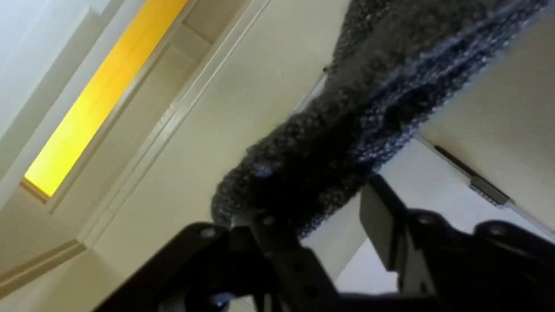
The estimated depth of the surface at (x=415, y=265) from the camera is 0.11 m.
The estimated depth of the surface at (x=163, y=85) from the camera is 1.49 m.
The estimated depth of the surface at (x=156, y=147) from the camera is 1.50 m.
